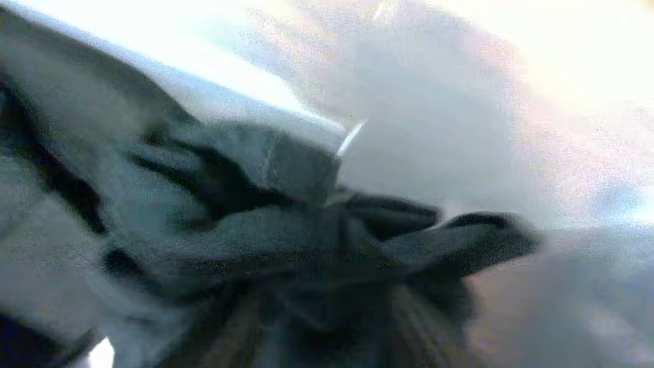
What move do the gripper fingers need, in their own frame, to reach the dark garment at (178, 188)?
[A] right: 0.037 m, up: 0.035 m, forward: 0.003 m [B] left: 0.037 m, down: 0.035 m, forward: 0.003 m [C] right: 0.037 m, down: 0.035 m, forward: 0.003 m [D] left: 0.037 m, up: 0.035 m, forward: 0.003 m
D
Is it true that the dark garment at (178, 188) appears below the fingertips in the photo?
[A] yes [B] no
B
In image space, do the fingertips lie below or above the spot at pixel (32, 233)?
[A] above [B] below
B
